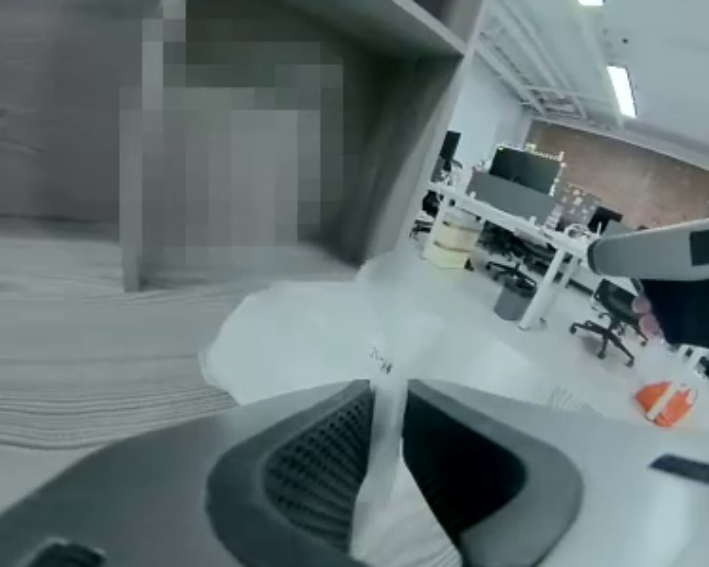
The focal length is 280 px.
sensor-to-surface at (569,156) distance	3.54m
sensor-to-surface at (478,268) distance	3.07m
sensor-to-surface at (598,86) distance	2.35m
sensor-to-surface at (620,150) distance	2.93m
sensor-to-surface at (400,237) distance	0.32m
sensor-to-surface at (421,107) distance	0.27m
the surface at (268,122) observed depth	0.29m
